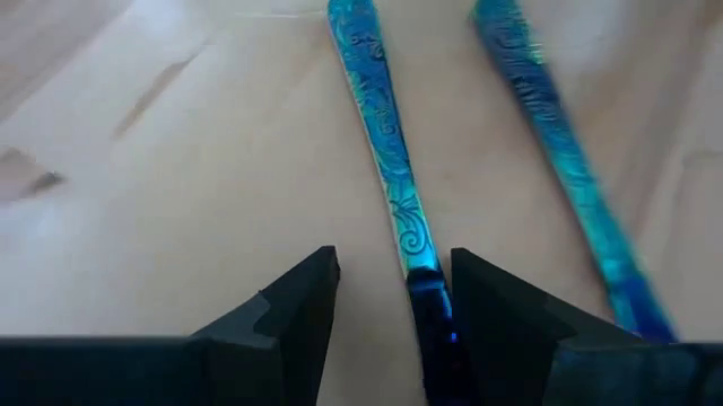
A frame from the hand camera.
Question: left/right + up/down from the gripper's centerline to the iridescent blue-teal utensil handle near (389,193)
Roughly is fine. Spell it out.
Answer: left two millimetres, then up nineteen millimetres

Question: fingertips to the iridescent blue-teal utensil handle near (389,193), forward component along the approach axis only? Roughly is fine. Spell it out.
Answer: eight millimetres

